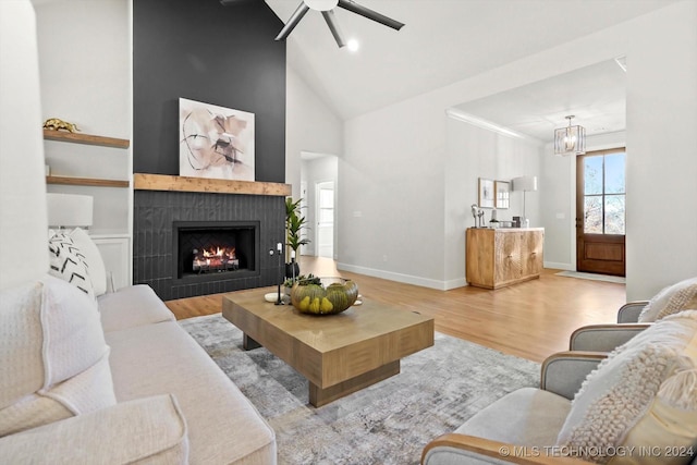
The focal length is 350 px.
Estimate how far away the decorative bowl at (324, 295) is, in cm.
198.8
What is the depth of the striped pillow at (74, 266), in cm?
169.6
